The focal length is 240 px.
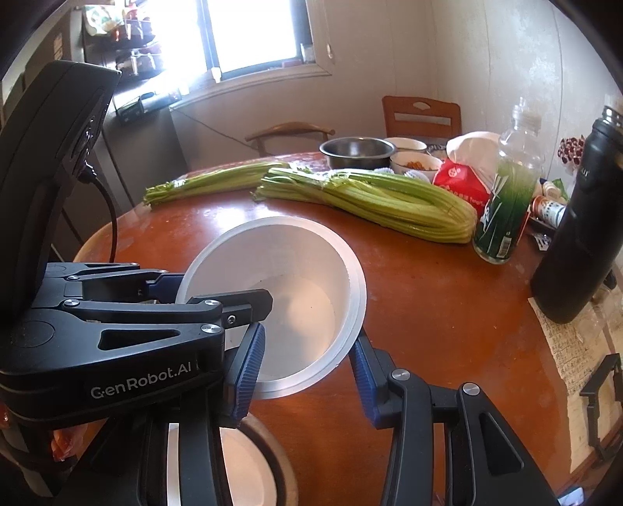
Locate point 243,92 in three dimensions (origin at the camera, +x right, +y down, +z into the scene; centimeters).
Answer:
(-34.7, -93.6, 100.8)

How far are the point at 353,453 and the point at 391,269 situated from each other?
218 millimetres

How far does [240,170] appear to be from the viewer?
490 mm

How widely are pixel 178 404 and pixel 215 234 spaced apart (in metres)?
0.373

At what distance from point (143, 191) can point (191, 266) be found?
1078 mm

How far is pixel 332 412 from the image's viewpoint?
7.20 inches

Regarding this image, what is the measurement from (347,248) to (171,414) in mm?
116

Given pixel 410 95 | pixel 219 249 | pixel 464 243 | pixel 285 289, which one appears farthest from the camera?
pixel 410 95

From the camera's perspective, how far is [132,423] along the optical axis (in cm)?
4.6

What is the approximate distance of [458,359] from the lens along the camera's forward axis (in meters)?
0.195

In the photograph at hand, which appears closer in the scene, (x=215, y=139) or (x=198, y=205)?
(x=198, y=205)

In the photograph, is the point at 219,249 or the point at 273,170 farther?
the point at 273,170

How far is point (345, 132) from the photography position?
3.867 feet

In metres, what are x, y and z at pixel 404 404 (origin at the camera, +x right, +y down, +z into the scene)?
(0.031, 0.044, 0.063)

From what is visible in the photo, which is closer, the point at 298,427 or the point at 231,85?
the point at 298,427

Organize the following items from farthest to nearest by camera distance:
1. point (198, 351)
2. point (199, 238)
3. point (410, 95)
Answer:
point (410, 95) > point (199, 238) > point (198, 351)

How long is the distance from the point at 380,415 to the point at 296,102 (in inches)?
53.77

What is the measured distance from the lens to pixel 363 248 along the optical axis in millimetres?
327

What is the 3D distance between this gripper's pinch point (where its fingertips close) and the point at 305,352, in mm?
22

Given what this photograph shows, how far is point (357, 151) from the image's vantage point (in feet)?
1.644

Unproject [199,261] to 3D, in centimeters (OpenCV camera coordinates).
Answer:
(-6.9, -0.3, 14.2)

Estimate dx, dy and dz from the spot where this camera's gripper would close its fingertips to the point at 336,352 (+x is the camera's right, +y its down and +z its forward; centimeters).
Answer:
(1.2, 0.1, -2.9)

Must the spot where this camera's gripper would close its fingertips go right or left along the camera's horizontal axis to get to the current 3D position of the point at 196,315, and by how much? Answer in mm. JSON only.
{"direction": "left", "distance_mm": 43}

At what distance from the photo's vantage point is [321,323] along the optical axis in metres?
0.152

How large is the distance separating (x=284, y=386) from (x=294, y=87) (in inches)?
53.19

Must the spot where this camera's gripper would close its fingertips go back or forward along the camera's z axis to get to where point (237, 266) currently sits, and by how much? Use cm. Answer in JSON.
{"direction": "forward", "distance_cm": 3.2}

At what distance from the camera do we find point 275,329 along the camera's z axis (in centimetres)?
15.8
